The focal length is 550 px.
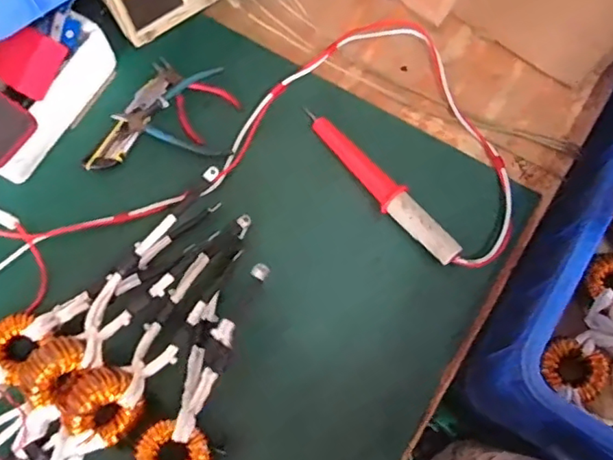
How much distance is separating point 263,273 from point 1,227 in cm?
30.8

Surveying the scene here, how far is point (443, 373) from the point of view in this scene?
0.61 meters

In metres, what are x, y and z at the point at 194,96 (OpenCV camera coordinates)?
(-0.144, -0.172, 0.720)

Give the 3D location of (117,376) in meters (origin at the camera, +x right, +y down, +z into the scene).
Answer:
(-0.188, 0.146, 0.546)

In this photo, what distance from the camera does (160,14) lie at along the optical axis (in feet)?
2.25

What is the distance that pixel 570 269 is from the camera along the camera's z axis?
1.886 ft

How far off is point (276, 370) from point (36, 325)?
264 mm

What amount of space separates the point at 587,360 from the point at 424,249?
0.708 ft

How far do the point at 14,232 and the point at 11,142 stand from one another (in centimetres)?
10.2

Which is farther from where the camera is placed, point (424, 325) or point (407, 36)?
point (407, 36)

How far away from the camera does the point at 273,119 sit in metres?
0.72

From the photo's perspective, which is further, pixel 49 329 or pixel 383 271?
pixel 383 271

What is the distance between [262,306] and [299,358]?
74 millimetres

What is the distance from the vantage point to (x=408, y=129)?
0.72 metres

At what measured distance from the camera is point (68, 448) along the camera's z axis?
0.53m

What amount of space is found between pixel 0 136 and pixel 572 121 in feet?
2.34

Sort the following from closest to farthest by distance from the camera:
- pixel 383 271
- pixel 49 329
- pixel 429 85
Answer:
1. pixel 49 329
2. pixel 383 271
3. pixel 429 85

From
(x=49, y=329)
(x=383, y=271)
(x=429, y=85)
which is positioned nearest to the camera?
(x=49, y=329)

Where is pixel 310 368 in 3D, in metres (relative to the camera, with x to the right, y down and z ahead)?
(0.005, 0.159, 0.625)

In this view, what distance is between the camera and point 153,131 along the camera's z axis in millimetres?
698

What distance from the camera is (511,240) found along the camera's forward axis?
671mm

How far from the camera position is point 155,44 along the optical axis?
29.39 inches

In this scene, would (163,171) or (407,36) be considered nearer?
(163,171)
